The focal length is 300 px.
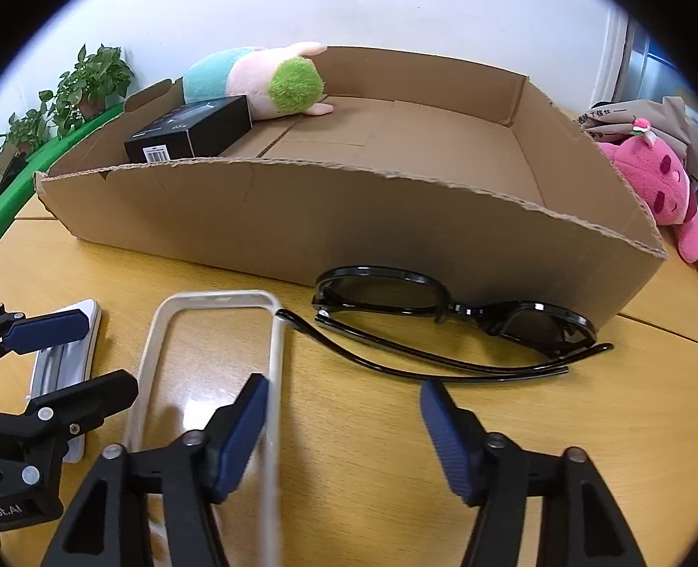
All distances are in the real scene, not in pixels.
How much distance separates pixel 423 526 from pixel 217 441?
0.084 m

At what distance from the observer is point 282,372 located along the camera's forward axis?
0.126m

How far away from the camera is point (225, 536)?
0.077 m

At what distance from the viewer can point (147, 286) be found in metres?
0.157

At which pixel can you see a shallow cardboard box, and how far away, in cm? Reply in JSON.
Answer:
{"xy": [343, 219], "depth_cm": 10.1}

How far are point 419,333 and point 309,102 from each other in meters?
0.260

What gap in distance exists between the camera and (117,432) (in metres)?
0.100

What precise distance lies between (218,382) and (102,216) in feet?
0.443

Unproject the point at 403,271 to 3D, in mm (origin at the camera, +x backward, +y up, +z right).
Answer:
(-110, 5, 20)

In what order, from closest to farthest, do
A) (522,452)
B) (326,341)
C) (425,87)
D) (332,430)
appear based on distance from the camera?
(522,452) → (332,430) → (326,341) → (425,87)

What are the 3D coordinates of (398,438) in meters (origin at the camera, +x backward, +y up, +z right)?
(-0.107, -0.062, 0.020)

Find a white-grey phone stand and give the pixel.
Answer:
[76, 360]

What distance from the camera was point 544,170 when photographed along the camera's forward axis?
21.0 cm

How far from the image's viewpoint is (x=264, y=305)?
5.80 inches

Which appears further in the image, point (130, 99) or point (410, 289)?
point (130, 99)

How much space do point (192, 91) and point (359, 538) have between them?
1.365 ft

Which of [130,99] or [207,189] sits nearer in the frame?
[207,189]

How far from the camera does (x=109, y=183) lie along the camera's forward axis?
0.107 m

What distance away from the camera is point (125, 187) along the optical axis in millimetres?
108

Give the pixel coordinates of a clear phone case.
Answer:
(160, 325)
